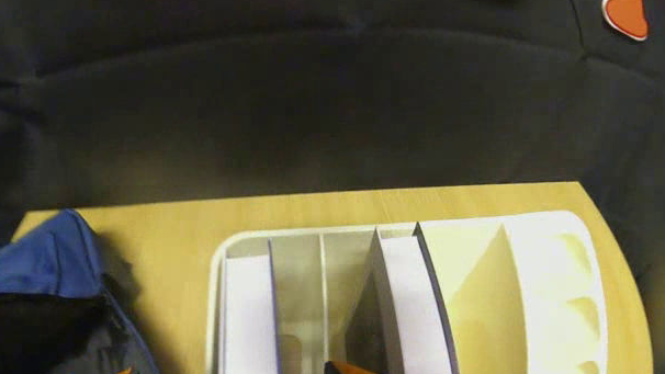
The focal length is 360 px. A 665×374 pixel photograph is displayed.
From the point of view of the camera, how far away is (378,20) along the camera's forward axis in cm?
28.1

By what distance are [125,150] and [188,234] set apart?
0.732 feet

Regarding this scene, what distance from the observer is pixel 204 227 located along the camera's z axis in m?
0.558

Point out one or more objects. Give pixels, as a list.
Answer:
- schoolbag [40, 267]
- bookshelf [544, 278]

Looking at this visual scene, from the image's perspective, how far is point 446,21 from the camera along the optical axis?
288mm

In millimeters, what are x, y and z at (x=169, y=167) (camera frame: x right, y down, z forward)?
(-209, -32, 423)

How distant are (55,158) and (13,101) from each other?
116 millimetres

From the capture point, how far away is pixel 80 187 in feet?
1.351

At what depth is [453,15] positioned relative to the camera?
283 millimetres

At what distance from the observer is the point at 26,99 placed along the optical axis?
0.264 meters

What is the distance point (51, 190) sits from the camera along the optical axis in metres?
0.390

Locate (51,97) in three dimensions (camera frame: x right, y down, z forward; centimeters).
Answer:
(-28.2, -12.1, 27.4)

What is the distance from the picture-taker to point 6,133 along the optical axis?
0.928ft
